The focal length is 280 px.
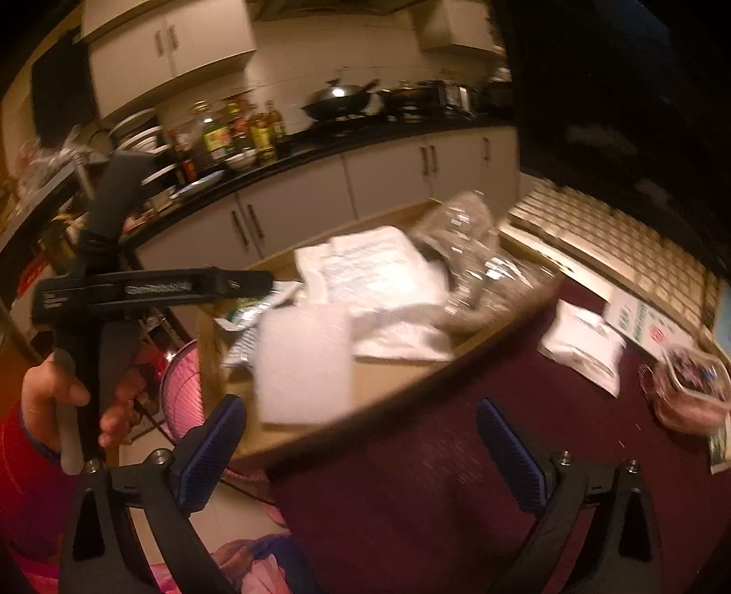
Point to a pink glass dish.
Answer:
(690, 393)

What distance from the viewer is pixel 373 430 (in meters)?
0.17

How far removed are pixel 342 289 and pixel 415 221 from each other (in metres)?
0.17

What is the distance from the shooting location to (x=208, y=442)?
0.07 meters

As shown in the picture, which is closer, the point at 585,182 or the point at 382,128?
the point at 585,182

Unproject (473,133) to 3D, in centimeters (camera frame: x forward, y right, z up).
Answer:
(104.9, 53.4, 86.6)

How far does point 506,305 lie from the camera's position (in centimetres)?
17.1

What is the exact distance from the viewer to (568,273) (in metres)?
0.24

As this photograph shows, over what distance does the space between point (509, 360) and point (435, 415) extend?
2.88 inches

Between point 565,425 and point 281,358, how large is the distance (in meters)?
0.20

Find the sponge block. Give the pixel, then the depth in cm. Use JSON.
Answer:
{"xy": [304, 361], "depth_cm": 17.4}

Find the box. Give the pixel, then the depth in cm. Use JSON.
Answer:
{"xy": [366, 389], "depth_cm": 19.0}

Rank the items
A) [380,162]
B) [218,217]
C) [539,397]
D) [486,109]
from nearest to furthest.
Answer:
1. [539,397]
2. [218,217]
3. [380,162]
4. [486,109]

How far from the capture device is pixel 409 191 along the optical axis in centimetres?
106.9

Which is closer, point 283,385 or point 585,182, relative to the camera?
point 283,385

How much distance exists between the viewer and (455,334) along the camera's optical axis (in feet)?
0.67

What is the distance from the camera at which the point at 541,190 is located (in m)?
0.30

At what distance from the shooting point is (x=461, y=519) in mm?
119

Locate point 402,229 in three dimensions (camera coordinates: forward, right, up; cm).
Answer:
(33.7, 5.1, 10.9)

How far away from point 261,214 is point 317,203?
0.665 ft
